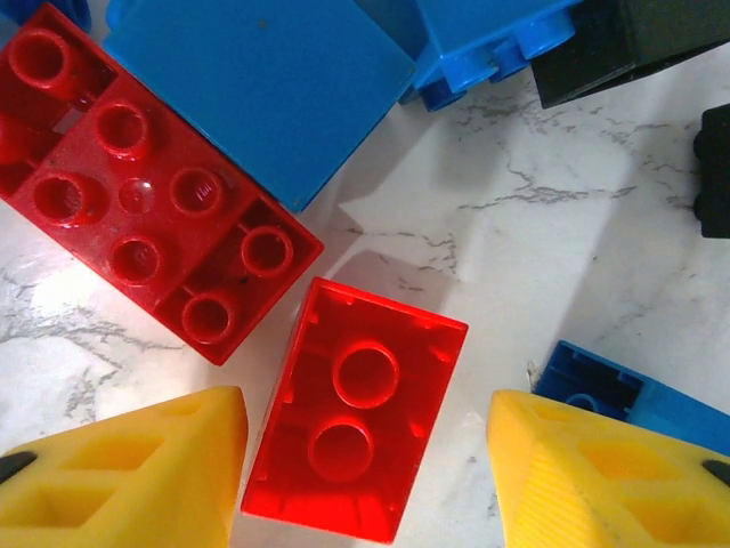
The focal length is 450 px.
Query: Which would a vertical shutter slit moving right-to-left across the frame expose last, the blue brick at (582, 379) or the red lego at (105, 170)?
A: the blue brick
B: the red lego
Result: B
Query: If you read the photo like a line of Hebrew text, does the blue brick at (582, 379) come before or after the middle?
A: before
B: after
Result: A
